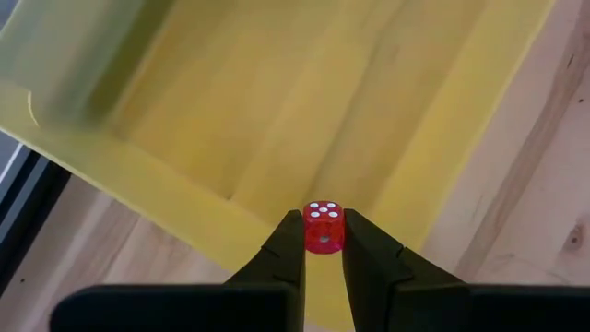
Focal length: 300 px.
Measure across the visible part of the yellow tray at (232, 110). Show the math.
Physical size ≈ 22.8 cm
Edges: (12, 135), (478, 135)
Apparent size = 478 - 12 = 466 px
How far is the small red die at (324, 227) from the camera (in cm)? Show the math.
Physical size ≈ 1.7 cm
Edges: (324, 201), (324, 253)
Apparent size = 253 - 201 = 52 px
Depth = focal length · physical size / apparent size = 300 · 1.7 / 52 = 9.8 cm
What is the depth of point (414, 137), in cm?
17.3
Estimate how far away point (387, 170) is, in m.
0.17
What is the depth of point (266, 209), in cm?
17.7
